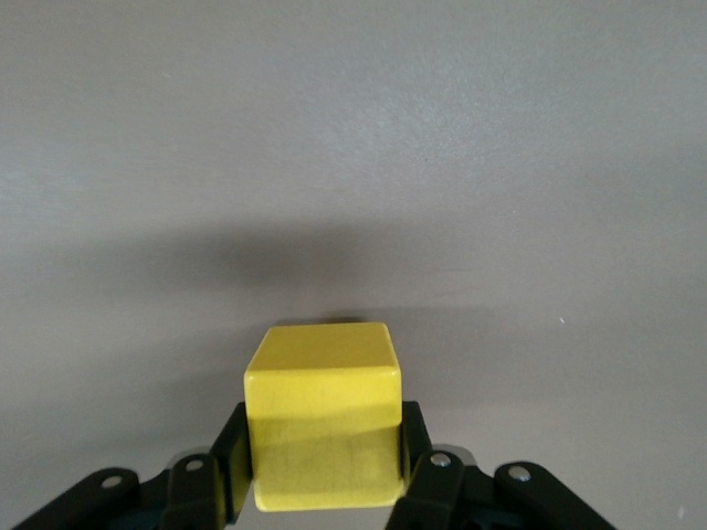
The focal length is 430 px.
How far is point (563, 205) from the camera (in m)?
0.191
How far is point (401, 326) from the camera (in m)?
0.200
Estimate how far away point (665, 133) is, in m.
0.186
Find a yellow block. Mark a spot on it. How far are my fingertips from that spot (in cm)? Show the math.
Where the fingertips would meet: at (327, 422), depth ≈ 16.4 cm
Yellow block: at (323, 381), depth ≈ 13.3 cm
Forward = object depth − fingertip depth = 13.3 − 16.4 = -3.1 cm
Right of the fingertips ≈ 0.1 cm
Down from the fingertips ≈ -2.4 cm
Straight-line distance = √(forward² + right² + down²) = √((-3.1)² + 0.1² + (-2.4)²) = 3.9 cm
